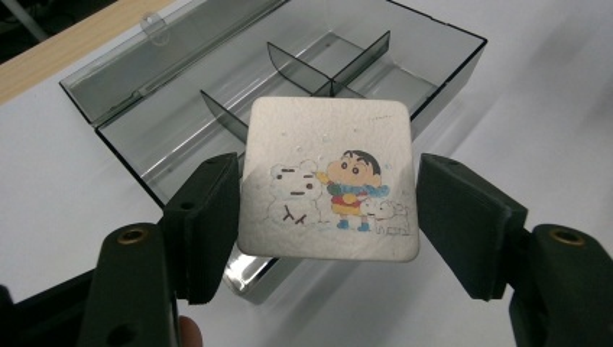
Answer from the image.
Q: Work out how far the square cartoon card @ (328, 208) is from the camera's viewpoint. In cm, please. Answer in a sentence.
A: In camera coordinates, the square cartoon card @ (328, 208) has a depth of 9.1 centimeters.
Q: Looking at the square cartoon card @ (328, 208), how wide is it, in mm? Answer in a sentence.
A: The span of the square cartoon card @ (328, 208) from edge to edge is 52 millimeters.
